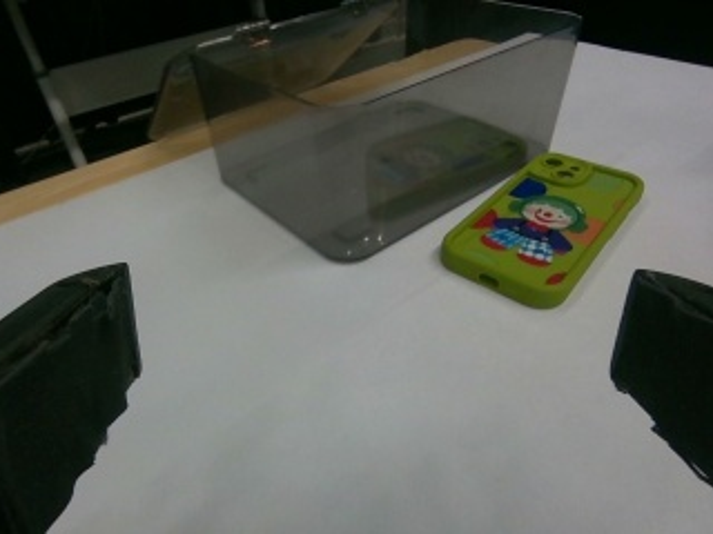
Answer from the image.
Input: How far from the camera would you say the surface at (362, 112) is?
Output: The distance from the camera to the surface at (362, 112) is 9 inches.
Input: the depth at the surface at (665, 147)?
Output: The surface at (665, 147) sits 16 inches from the camera.
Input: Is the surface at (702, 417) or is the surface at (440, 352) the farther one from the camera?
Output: Between the surface at (702, 417) and the surface at (440, 352), the one lying at greater depth is the surface at (440, 352).
